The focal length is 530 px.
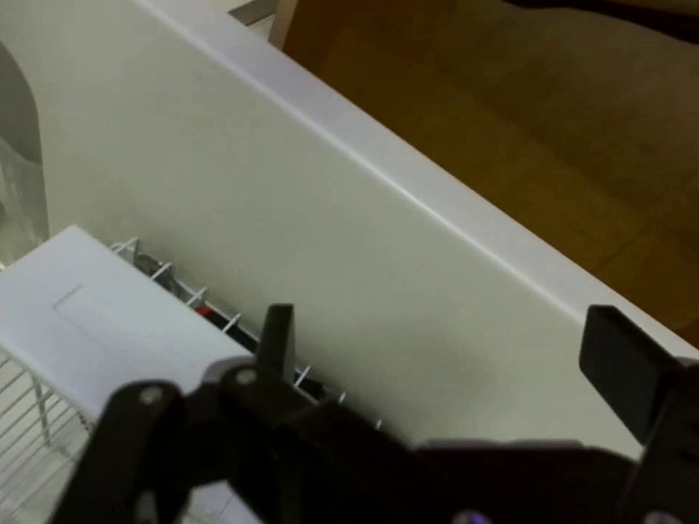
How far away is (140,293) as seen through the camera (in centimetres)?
39.2

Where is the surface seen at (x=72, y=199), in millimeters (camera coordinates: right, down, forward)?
(-242, -55, 462)

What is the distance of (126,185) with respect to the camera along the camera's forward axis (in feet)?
1.35

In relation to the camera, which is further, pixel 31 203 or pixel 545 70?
pixel 31 203

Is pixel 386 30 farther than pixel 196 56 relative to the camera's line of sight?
Yes

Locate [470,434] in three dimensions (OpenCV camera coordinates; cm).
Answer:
(9.1, 13.0, 40.6)

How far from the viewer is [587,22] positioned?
0.35 meters

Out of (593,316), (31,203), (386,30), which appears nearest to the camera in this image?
(593,316)

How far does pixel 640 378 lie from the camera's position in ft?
0.43

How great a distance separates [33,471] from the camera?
676mm

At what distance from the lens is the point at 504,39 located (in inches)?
15.11

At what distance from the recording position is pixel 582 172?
419 millimetres

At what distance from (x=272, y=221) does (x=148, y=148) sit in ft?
0.34

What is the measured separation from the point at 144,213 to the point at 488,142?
28.4 cm

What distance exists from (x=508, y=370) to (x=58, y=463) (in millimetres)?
625

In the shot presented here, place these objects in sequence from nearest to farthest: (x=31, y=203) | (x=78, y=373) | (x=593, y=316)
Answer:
(x=593, y=316), (x=78, y=373), (x=31, y=203)

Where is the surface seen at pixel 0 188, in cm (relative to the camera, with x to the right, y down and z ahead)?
(-44.4, -9.4, 66.9)

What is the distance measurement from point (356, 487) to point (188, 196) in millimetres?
336

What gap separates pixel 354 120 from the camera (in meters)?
0.30

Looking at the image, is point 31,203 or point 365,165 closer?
point 365,165

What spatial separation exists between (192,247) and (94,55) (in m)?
0.15

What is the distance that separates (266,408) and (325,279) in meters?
0.27

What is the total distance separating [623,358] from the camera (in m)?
0.14
